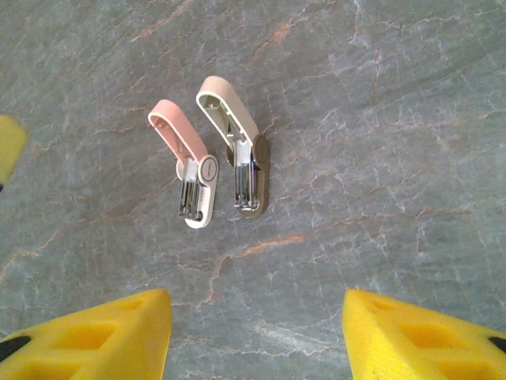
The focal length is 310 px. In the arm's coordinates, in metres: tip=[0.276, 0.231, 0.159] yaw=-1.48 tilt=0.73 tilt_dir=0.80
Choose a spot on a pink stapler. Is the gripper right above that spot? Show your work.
Pink stapler: pixel (195, 166)
Spot straight below the gripper: (360, 251)
Error right in the image ≈ -0.128 m
Error up in the image ≈ 0.067 m
Image right, in the arm's axes = (cos(yaw), sin(yaw)) = (cos(-1.48), sin(-1.48)) = (0.091, -0.996)
Image up, in the arm's axes = (-sin(yaw), cos(yaw)) = (0.996, 0.091)
Move = error right · image right + error up · image up = -0.128 · (0.091, -0.996) + 0.067 · (0.996, 0.091) = (0.055, 0.134) m
New position = tip + move = (0.276, 0.231) + (0.055, 0.134) = (0.331, 0.365) m
Length of the move = √(0.055² + 0.134²) = 0.145 m
Lined up (within 0.02 m)? 0.145 ≥ 0.02, so no
